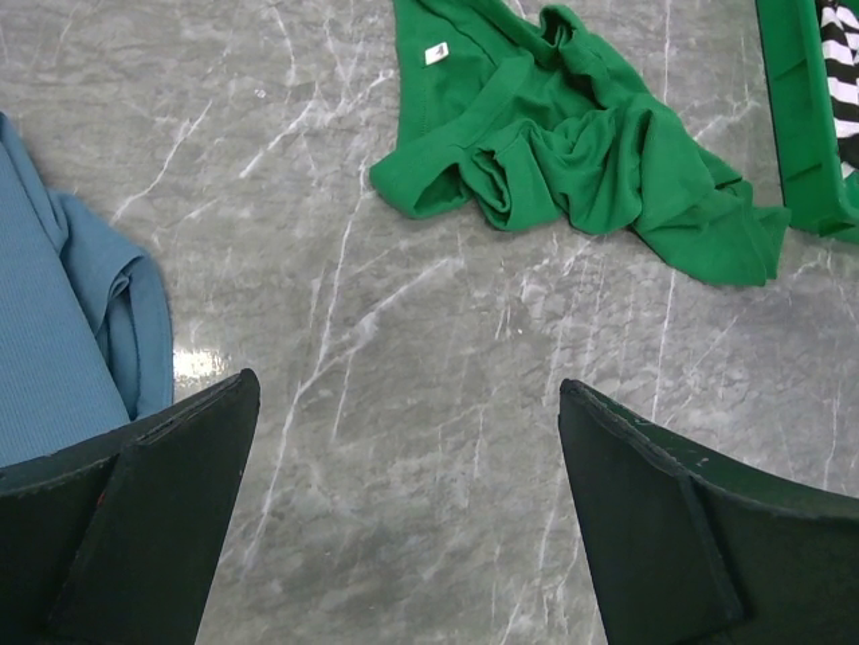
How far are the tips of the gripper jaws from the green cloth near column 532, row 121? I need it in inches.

I estimate 12.8 inches.

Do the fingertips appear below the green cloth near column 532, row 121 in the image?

Yes.

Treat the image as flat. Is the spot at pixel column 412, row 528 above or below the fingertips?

The spot at pixel column 412, row 528 appears below the fingertips in the image.

